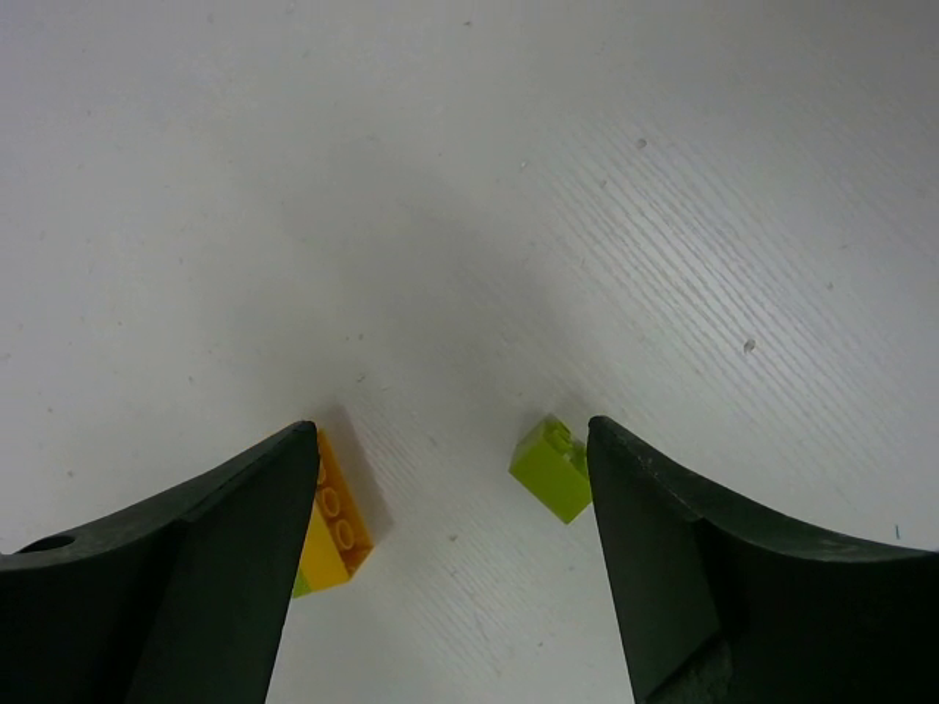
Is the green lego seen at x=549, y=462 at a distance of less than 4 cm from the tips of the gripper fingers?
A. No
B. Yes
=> A. No
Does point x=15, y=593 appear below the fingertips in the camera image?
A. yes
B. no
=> A. yes
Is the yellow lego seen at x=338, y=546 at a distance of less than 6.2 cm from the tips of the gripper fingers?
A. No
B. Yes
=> A. No
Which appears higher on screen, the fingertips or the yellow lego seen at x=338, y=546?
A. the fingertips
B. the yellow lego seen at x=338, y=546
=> A. the fingertips
